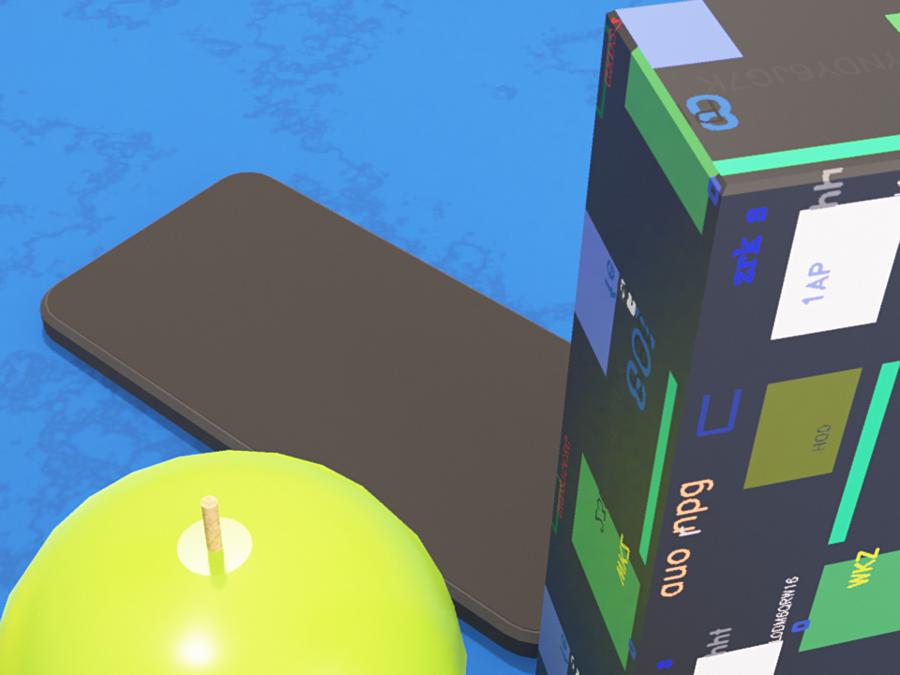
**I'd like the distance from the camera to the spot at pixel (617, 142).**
0.187 meters

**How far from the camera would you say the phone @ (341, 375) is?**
0.353 meters

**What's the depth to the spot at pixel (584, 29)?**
0.481 meters

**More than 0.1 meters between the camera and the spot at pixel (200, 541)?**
yes

